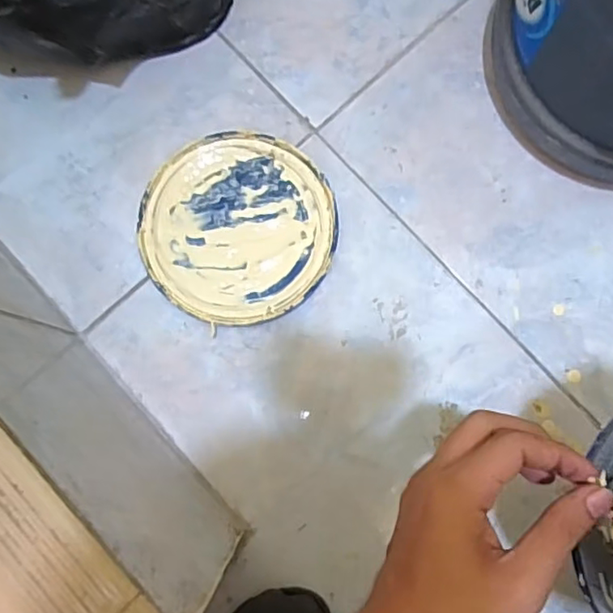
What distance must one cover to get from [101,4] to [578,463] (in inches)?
19.03

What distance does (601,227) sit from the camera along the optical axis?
1.820 feet

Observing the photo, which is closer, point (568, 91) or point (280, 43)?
point (568, 91)

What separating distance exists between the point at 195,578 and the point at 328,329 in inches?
10.16

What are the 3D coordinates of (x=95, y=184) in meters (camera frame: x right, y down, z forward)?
(-0.198, -0.115, 0.567)

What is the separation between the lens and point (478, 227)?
557 mm

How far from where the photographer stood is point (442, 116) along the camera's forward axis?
577 millimetres

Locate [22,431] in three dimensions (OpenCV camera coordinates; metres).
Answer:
(-0.141, 0.062, 0.297)

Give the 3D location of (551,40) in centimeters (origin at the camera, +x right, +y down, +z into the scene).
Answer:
(18.9, -20.4, 46.2)

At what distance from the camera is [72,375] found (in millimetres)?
442

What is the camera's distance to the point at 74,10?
478mm

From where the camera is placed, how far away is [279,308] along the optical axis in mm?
542

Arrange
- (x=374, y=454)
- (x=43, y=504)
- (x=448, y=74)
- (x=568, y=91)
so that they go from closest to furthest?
(x=43, y=504) < (x=568, y=91) < (x=374, y=454) < (x=448, y=74)

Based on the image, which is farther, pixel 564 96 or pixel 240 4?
pixel 240 4

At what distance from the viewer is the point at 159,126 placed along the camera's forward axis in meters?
0.57

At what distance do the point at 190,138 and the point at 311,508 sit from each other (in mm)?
360

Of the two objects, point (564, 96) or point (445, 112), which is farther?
point (445, 112)

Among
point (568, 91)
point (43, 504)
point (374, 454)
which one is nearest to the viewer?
point (43, 504)

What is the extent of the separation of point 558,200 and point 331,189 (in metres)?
0.21

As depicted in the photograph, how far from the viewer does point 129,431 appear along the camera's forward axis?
1.489 ft

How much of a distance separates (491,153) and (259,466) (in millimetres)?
362

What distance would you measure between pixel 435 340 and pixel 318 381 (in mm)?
113

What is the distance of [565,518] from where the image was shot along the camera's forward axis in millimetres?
289
